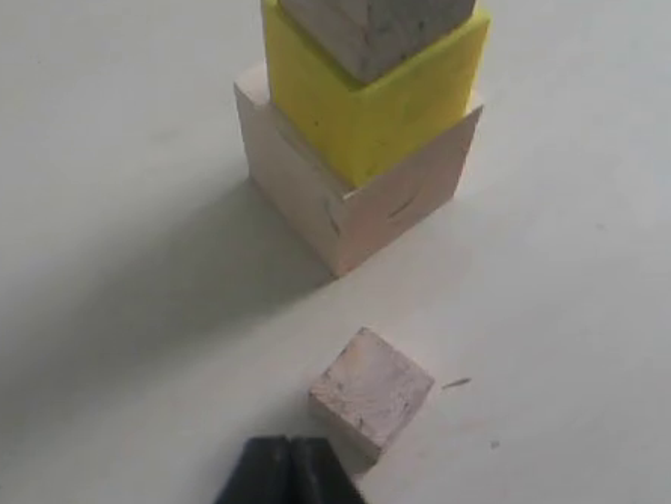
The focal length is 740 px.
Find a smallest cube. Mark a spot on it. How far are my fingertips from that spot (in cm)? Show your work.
Where the fingertips would meet: pixel (298, 493), depth ≈ 12.0 cm
Smallest cube: pixel (373, 390), depth ≈ 31.3 cm
Ahead = object depth − fingertip depth = 31.3 − 12.0 = 19.3 cm
Right of the fingertips ≈ 3.4 cm
Down from the fingertips ≈ 0.8 cm
Straight-line distance = √(ahead² + right² + down²) = √(19.3² + 3.4² + 0.8²) = 19.6 cm
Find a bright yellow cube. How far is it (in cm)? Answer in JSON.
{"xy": [359, 126], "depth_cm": 26.9}
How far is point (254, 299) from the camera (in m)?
0.377
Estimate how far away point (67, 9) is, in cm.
46.0
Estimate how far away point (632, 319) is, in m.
0.362
